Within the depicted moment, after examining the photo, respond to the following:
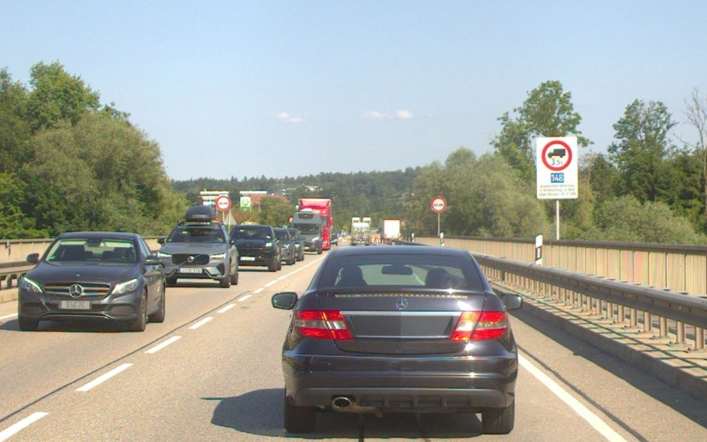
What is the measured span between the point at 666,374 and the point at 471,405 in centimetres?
738

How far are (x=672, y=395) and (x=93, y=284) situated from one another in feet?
42.3

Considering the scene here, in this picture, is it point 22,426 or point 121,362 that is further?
point 121,362

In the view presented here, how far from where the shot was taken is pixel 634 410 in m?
17.0

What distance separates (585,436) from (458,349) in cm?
154

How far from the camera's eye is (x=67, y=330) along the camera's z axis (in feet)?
92.7

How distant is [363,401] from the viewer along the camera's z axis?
1357cm

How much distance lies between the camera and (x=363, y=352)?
44.7ft

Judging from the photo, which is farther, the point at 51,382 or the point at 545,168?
the point at 545,168

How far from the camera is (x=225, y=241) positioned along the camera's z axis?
52.2m

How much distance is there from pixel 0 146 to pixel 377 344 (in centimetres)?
2776

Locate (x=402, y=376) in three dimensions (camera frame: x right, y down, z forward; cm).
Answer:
(32, 103, 1361)

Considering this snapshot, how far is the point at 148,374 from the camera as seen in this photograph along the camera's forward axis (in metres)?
20.2

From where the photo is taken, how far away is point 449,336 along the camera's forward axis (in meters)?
13.7

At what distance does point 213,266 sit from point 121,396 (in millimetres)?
33992

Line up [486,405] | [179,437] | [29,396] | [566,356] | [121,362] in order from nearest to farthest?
[486,405] → [179,437] → [29,396] → [121,362] → [566,356]

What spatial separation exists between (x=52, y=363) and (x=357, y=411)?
873cm

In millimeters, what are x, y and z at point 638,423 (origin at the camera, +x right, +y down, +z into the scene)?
(2216, 1561, 15814)

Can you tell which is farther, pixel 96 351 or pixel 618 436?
pixel 96 351

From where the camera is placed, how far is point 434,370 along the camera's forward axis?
44.6ft

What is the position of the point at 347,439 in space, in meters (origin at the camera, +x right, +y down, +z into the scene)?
(-0.05, 1.55, 14.60)

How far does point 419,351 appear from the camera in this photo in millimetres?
13644

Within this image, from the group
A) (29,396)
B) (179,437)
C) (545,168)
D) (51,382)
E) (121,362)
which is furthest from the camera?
(545,168)
